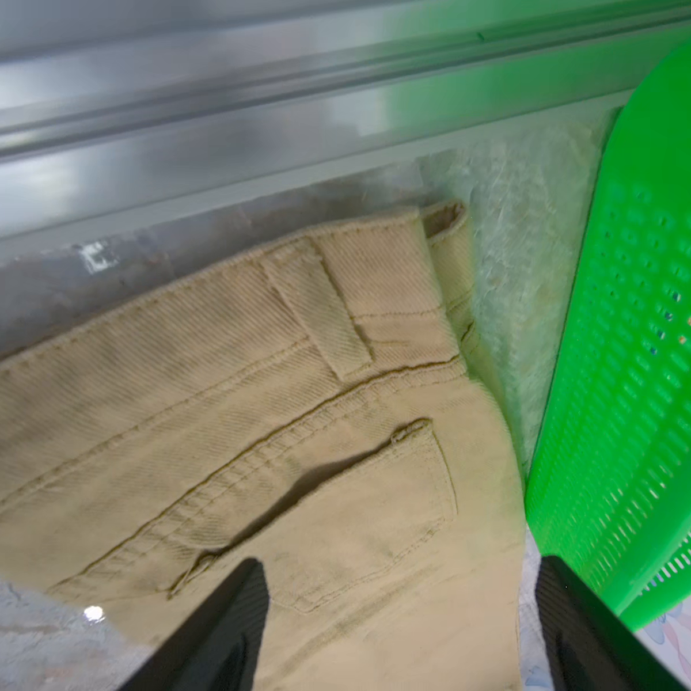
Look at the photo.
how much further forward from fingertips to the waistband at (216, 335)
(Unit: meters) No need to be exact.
0.05 m
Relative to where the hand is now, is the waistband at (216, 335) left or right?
left
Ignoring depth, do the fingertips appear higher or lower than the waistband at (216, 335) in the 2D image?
lower
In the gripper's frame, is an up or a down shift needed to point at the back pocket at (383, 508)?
down
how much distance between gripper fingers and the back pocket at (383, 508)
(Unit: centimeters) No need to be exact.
13 cm
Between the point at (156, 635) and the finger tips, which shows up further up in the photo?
the finger tips
